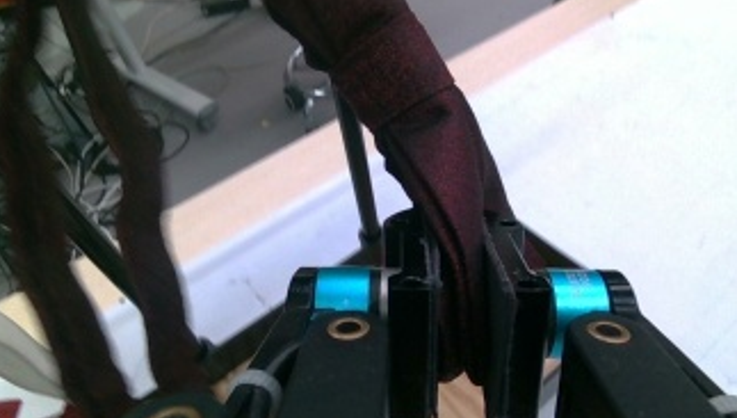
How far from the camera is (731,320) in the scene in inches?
8.11

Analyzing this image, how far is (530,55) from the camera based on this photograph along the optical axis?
392 mm

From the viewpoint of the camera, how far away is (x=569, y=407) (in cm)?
7.0

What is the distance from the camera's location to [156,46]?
1.87 m

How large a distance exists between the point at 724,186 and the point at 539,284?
244 mm

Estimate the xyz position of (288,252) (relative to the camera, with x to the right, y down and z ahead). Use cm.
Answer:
(-4.3, 2.4, 27.3)

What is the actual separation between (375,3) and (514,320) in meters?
0.06

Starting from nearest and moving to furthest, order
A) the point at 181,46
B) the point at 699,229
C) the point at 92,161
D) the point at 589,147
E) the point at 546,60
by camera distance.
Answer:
the point at 699,229
the point at 589,147
the point at 546,60
the point at 92,161
the point at 181,46

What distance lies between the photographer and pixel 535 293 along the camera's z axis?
0.251 ft

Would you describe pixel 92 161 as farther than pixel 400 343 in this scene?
Yes

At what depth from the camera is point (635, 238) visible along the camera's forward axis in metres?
0.24

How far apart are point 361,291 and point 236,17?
6.782ft

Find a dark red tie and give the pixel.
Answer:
[420,101]

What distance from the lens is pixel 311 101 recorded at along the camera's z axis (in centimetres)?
143.5

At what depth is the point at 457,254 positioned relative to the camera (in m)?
0.09

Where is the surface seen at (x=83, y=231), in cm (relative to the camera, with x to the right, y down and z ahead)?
(-7.3, 0.6, 13.2)

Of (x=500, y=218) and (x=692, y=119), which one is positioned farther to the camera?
(x=692, y=119)

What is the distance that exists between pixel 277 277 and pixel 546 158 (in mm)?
170
